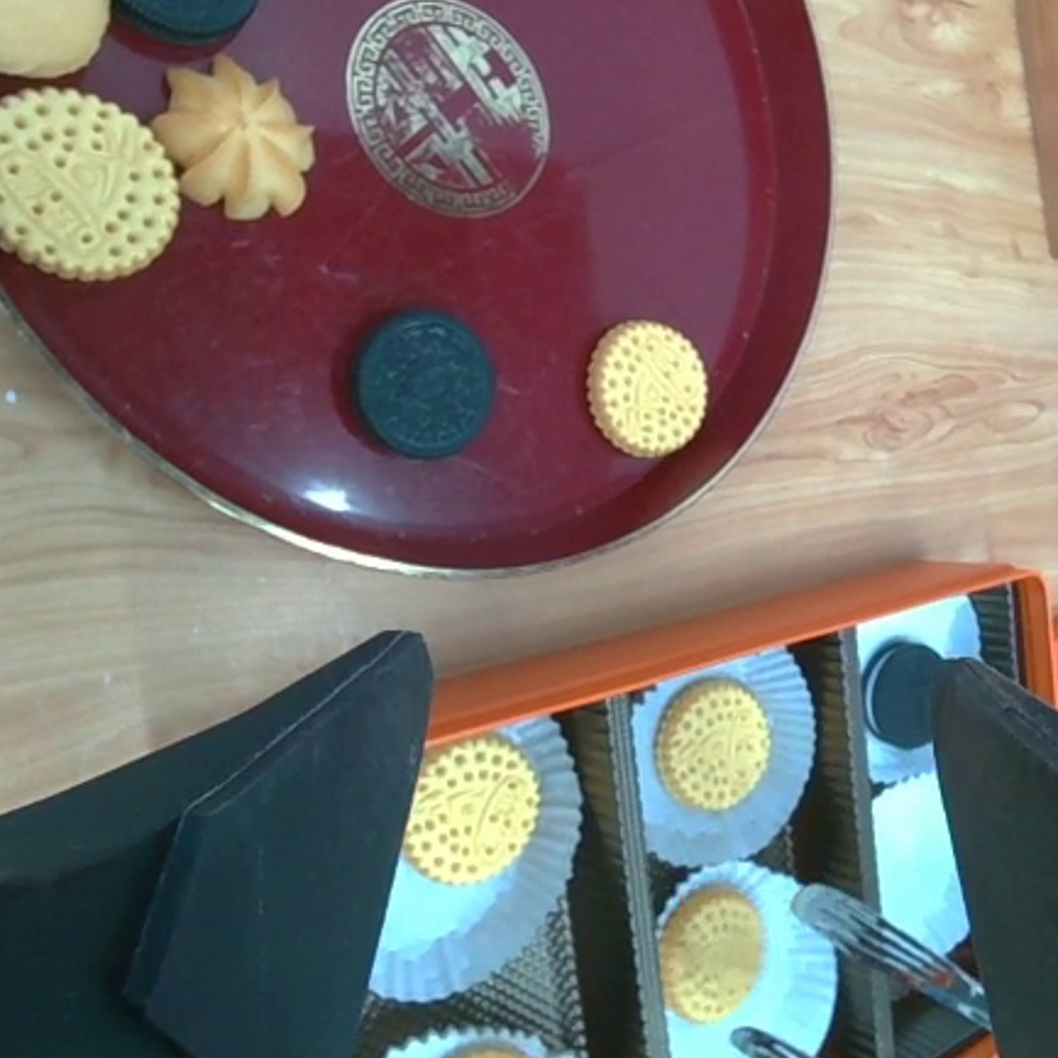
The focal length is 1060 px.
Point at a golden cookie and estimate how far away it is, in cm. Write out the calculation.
Position in the image: (74, 182)
Edges: (32, 262), (110, 107)
Apparent size = √((110 - 32)² + (262 - 107)²) = 174 px
Actual size ≈ 4.5 cm
Distance from the camera = focal length · actual size / apparent size = 1060 · 4.5 / 174 = 27.4 cm
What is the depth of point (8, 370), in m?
0.272
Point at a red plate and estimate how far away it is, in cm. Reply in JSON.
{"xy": [626, 206], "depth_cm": 38.3}
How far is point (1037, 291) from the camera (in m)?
0.538
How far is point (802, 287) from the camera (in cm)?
41.0
